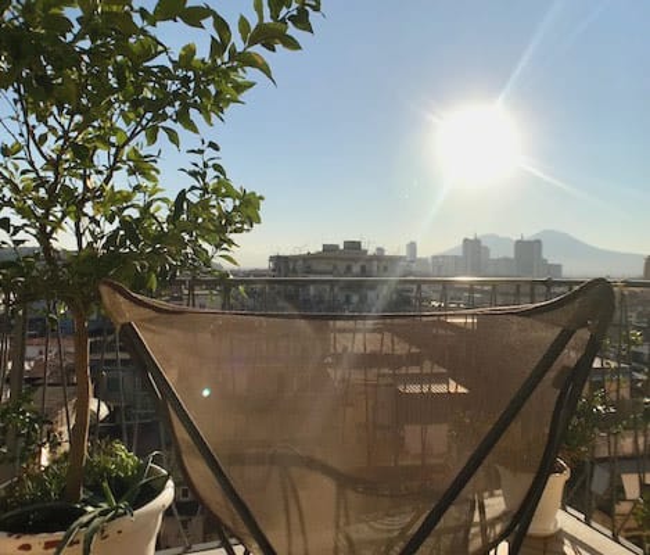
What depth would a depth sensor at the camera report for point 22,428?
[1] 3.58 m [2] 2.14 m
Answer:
2
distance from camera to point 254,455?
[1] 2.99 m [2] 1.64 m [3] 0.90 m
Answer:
2
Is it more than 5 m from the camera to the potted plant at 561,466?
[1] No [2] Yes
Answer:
1
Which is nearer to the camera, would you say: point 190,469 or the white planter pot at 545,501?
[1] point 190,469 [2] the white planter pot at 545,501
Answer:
1
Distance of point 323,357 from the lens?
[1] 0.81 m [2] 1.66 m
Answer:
2
